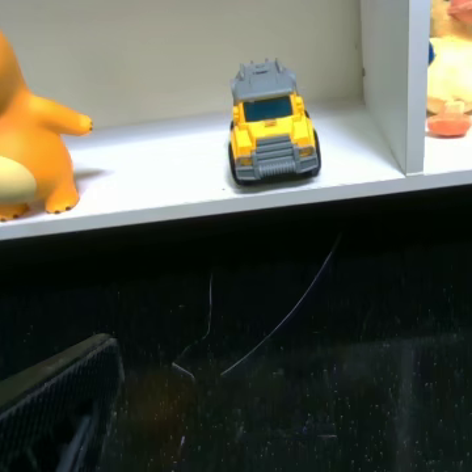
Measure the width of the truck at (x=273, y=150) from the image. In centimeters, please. 5.3
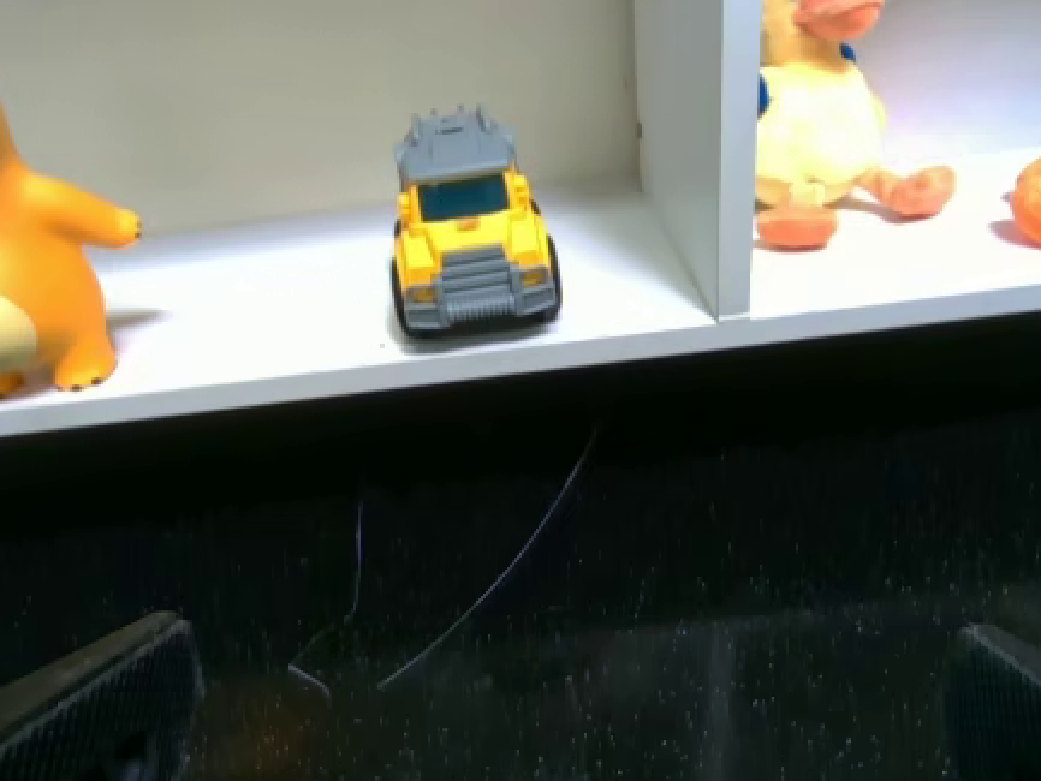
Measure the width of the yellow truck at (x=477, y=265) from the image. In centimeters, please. 5.4
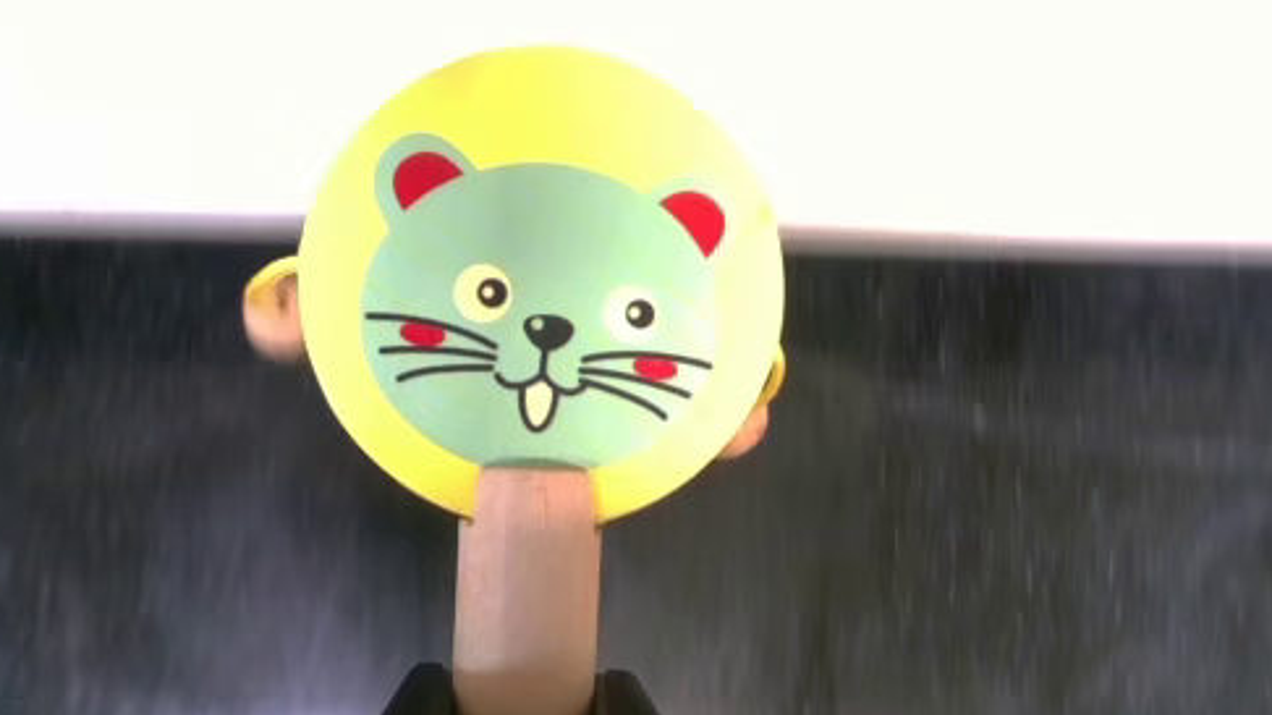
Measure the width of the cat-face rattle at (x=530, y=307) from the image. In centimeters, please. 5.0
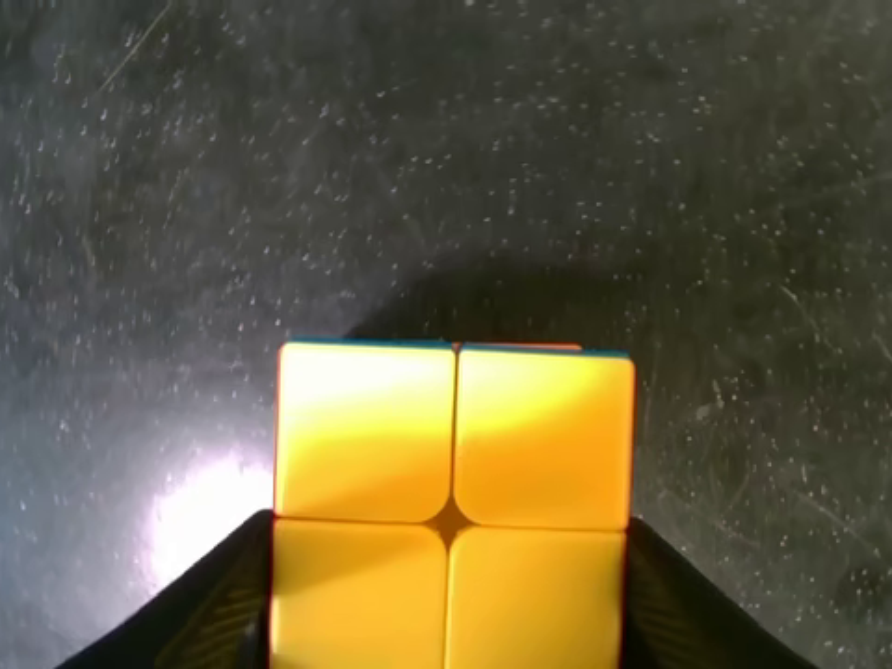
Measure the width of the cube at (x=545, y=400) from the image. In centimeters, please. 2.5
